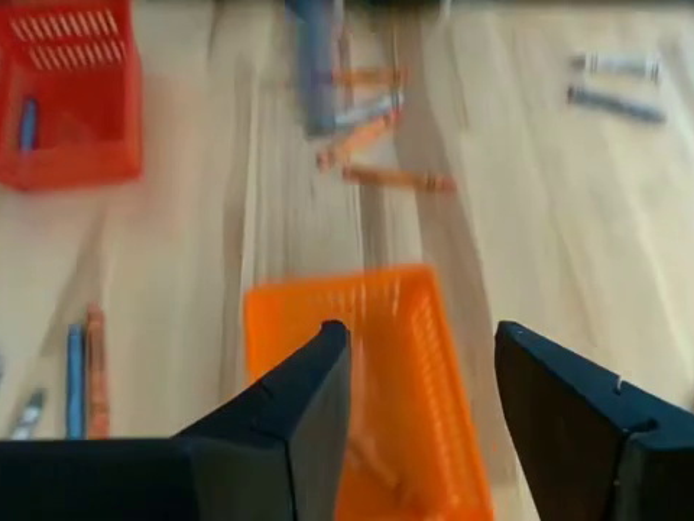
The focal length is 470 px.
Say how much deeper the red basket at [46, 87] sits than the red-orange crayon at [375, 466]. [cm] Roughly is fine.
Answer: 13
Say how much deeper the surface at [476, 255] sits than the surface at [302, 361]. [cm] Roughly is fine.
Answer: 27
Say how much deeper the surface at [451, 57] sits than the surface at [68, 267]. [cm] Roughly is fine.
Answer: 9
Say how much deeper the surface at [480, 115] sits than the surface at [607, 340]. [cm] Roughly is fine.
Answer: 9
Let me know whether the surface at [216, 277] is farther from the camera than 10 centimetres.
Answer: yes
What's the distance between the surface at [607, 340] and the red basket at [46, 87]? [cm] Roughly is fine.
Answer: 49
